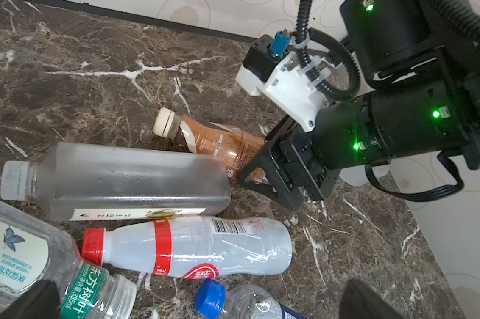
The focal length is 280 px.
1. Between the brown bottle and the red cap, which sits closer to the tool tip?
The red cap
